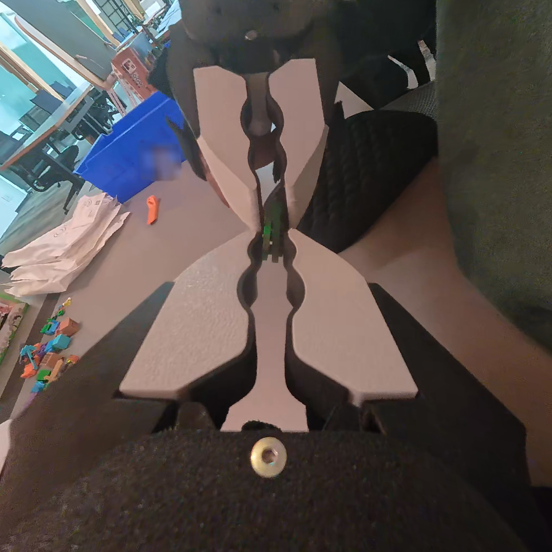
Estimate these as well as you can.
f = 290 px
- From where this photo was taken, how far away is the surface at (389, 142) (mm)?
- 269 mm.
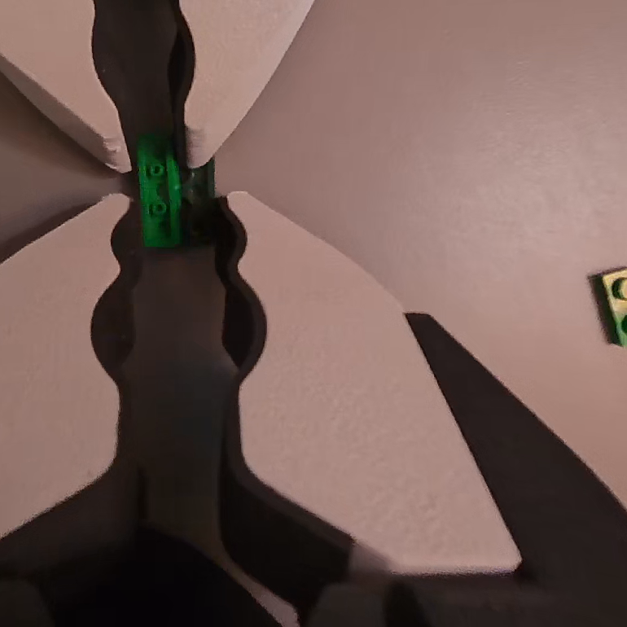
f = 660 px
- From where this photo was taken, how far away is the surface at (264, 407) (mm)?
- 82 mm.
